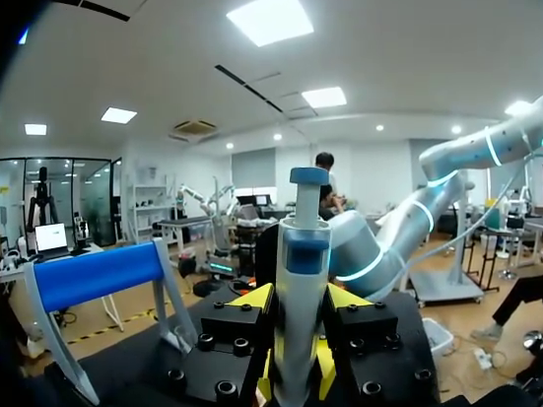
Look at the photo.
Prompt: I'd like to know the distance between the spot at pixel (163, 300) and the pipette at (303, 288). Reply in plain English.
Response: Best guess: 1.4 feet.

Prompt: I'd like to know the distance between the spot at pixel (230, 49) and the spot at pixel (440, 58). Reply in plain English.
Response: Best guess: 7.6 feet.

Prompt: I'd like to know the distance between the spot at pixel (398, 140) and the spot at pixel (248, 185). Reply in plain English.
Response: Best guess: 14.6 feet.

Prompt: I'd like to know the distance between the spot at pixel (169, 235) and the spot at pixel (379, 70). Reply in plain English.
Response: Best guess: 16.7 feet.

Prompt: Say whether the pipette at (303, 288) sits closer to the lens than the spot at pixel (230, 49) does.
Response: Yes

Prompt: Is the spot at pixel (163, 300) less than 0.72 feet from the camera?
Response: No

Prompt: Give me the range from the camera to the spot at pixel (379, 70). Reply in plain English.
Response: It's roughly 6.4 feet from the lens.

